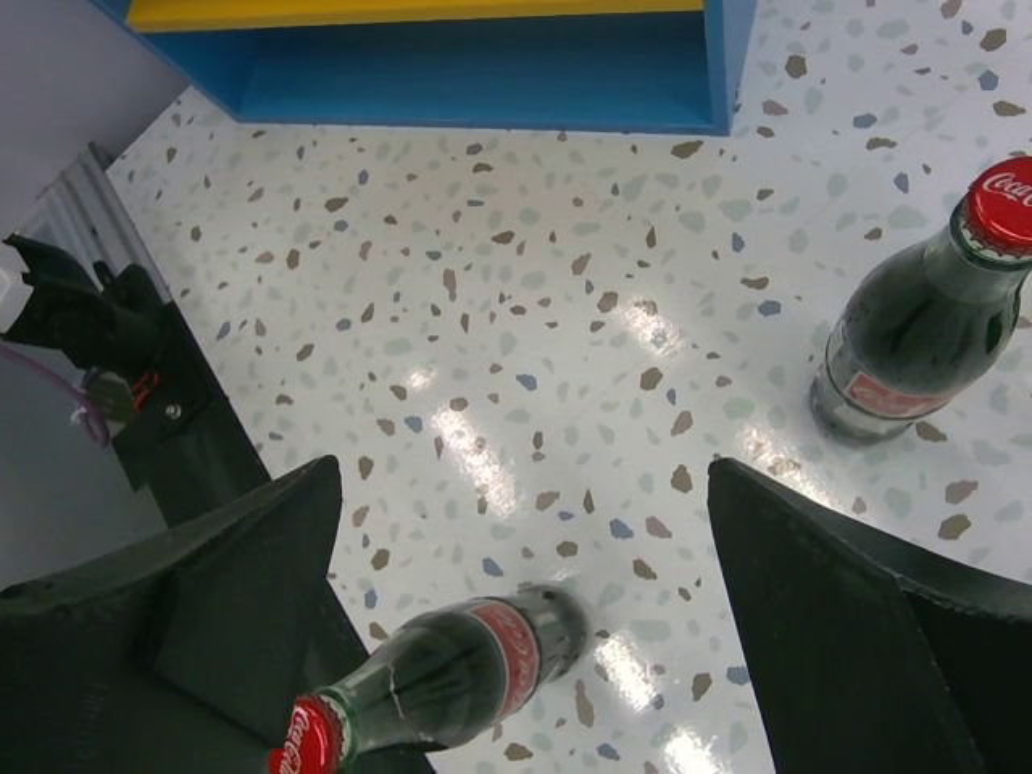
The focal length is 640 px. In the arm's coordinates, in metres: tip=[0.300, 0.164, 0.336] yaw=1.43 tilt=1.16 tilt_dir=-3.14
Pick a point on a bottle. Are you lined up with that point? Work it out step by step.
Bottle: pixel (929, 321)
Going straight down, the gripper lands at: (668, 534)
Offset right in the picture ≈ 0.119 m
Offset up in the picture ≈ 0.063 m
Picture right, in the arm's axes = (cos(yaw), sin(yaw)) = (cos(1.43), sin(1.43)) = (0.140, 0.990)
Picture up, in the arm's axes = (-sin(yaw), cos(yaw)) = (-0.990, 0.140)
Move = offset right * picture right + offset up * picture up = 0.119 * (0.140, 0.990) + 0.063 * (-0.990, 0.140) = (-0.046, 0.127) m
Target = tip + move = (0.300, 0.164) + (-0.046, 0.127) = (0.254, 0.291) m
Length of the move = sqrt((-0.046)^2 + 0.127^2) = 0.135 m
Lined up (within 0.02 m)? 0.135 >= 0.02, so no
